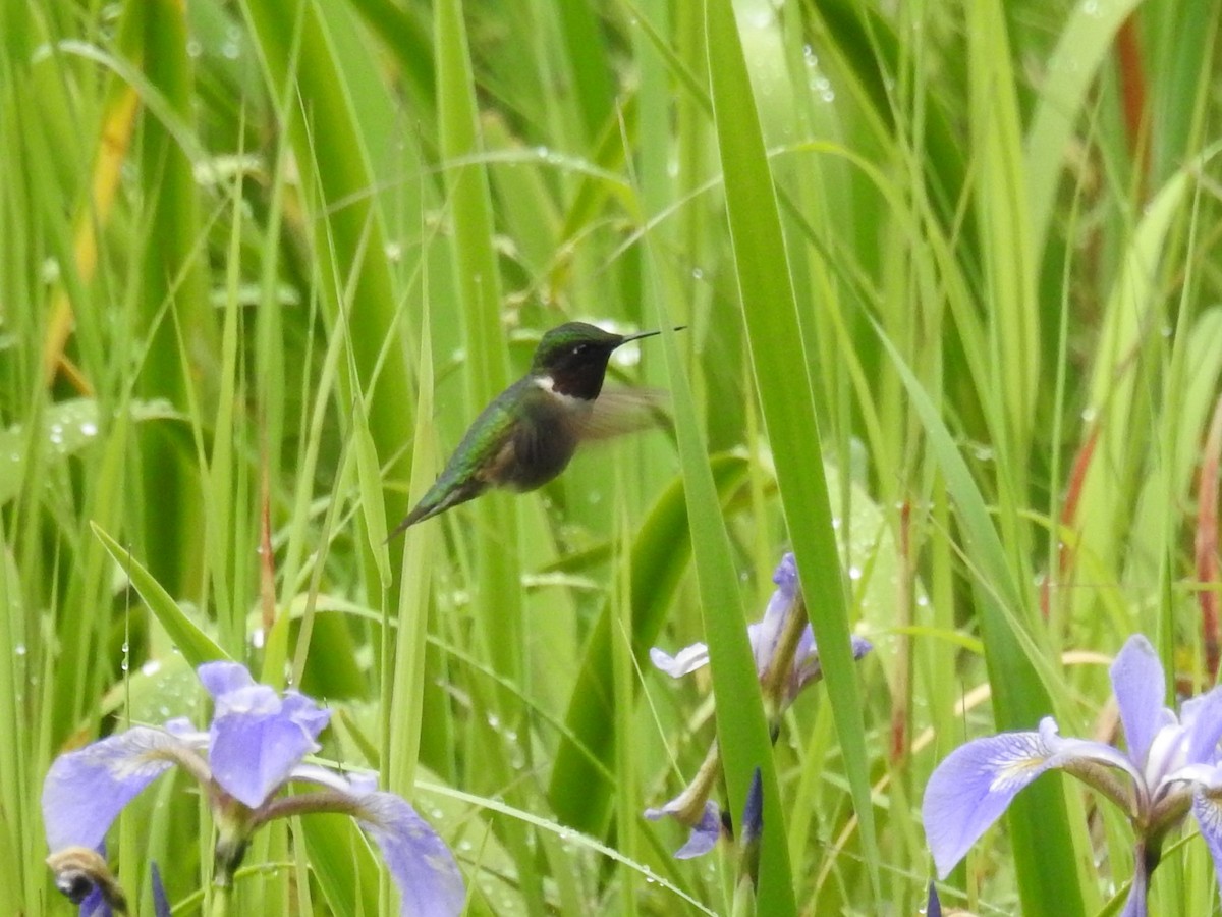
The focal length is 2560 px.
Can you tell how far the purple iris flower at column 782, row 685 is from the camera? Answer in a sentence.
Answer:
Its depth is about 0.608 m.
